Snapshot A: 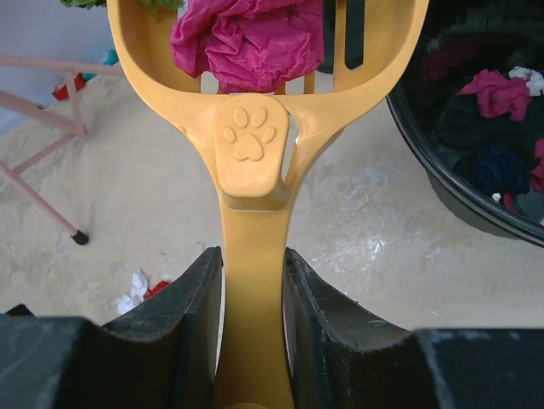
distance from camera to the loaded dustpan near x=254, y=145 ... 9.5 cm
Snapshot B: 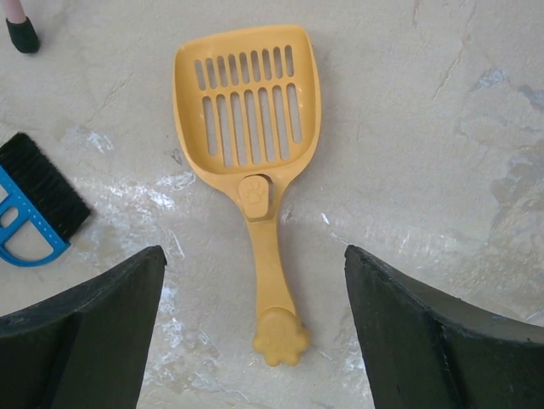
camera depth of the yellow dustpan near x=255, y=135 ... 28.9 cm
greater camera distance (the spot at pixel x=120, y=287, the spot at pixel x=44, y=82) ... The spot at pixel x=44, y=82
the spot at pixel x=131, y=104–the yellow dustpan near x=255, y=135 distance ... 10.6 cm
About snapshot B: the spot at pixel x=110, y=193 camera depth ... 29.2 cm
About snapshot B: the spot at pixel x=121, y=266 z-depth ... 11.6 cm
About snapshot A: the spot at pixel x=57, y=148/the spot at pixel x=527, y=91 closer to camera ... The spot at pixel x=527, y=91
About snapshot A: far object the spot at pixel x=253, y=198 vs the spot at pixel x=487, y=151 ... The spot at pixel x=487, y=151
